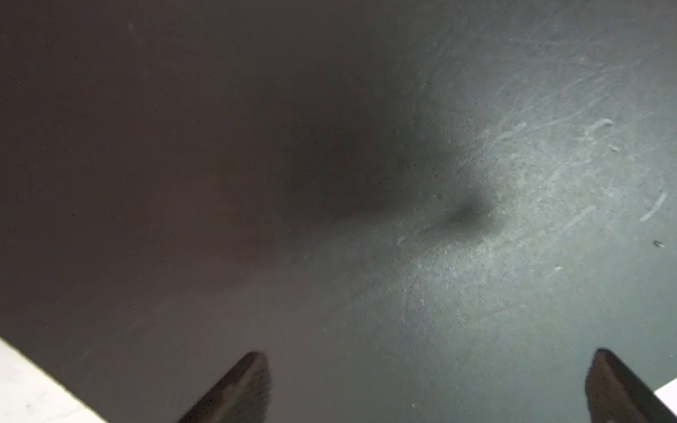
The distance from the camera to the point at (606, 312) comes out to 12.7 cm.
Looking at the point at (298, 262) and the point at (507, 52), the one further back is the point at (298, 262).
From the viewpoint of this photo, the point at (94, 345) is 13.6 cm away.
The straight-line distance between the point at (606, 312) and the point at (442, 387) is 6.6 cm.
